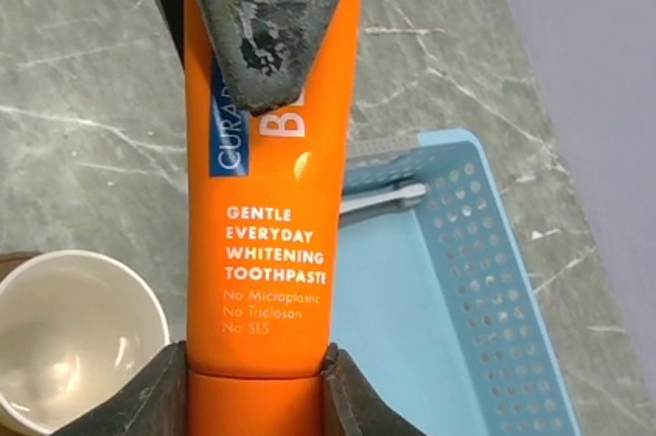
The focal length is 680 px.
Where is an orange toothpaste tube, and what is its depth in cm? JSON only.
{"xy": [266, 163], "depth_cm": 12.8}
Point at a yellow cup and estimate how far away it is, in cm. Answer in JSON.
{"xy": [61, 332], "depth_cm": 36.8}
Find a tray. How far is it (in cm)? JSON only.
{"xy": [440, 329], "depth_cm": 56.9}
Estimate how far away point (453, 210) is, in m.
0.550
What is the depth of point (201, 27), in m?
0.129
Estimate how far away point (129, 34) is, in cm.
48.1
